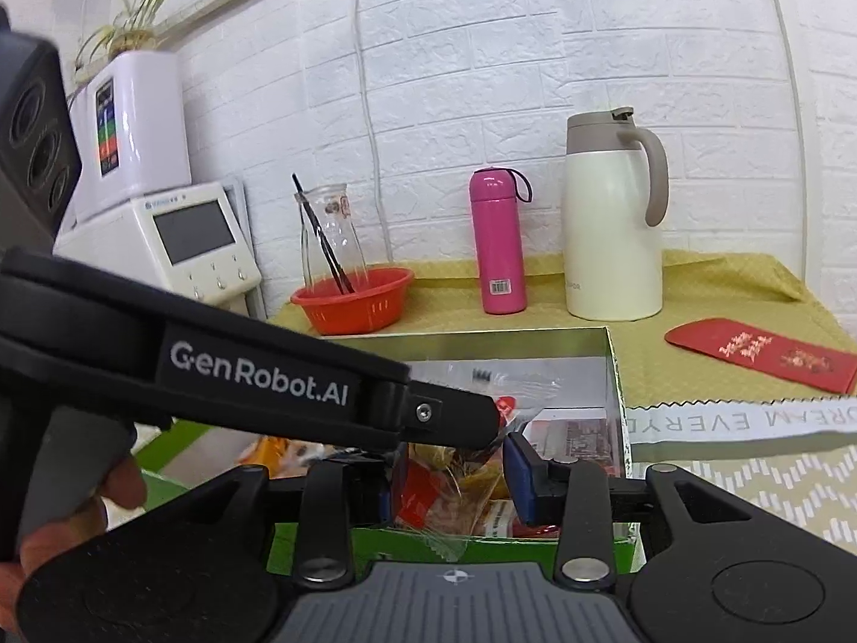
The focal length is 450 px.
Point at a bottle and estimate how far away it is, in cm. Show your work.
Pixel: (493, 191)
Endpoints: (500, 168), (500, 314)
Span in the image = 314 - 168 = 146 px
Real span ≈ 19.8 cm
Distance from the camera = focal length * real span / span in the image = 450 * 19.8 / 146 = 61.0 cm
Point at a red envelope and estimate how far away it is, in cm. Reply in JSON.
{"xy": [721, 338], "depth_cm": 41.5}
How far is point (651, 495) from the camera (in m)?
0.083
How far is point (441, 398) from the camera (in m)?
0.104
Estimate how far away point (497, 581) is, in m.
0.055
